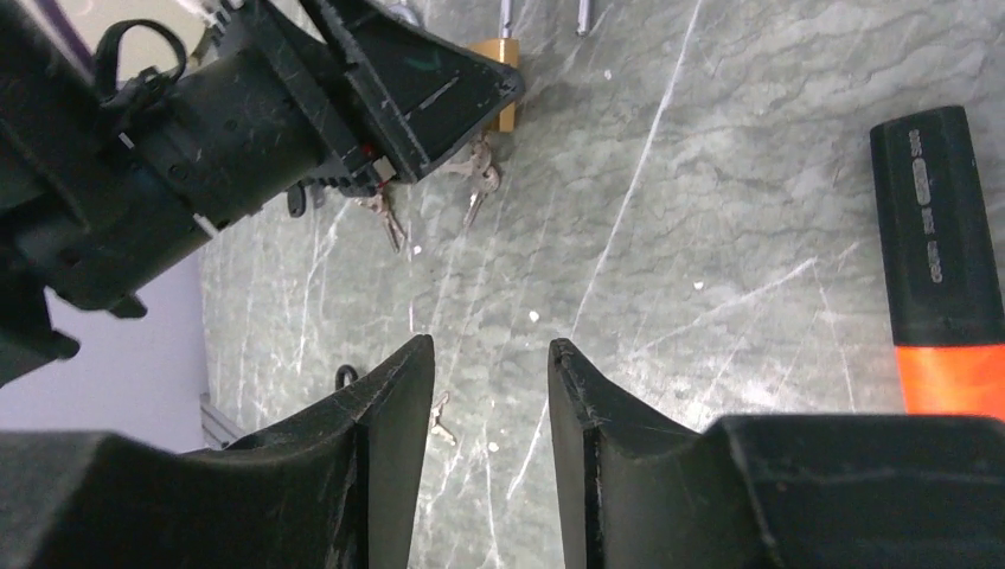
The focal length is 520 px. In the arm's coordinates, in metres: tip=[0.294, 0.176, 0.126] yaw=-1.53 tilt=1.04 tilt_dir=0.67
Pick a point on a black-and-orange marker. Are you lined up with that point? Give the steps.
Black-and-orange marker: at (947, 313)
Going straight down, the gripper lands at: (681, 305)
Error right in the picture ≈ 0.093 m
Error up in the picture ≈ 0.008 m
Picture right, in the arm's axes = (cos(yaw), sin(yaw)) = (cos(-1.53), sin(-1.53)) = (0.041, -0.999)
Picture up, in the arm's axes = (-sin(yaw), cos(yaw)) = (0.999, 0.041)
Move = error right × picture right + error up × picture up = 0.093 × (0.041, -0.999) + 0.008 × (0.999, 0.041) = (0.012, -0.093) m
Target = tip + move = (0.294, 0.176) + (0.012, -0.093) = (0.306, 0.083) m
Length of the move = √(0.012² + (-0.093)²) = 0.094 m
Lined up (within 0.02 m)? 0.094 ≥ 0.02, so no
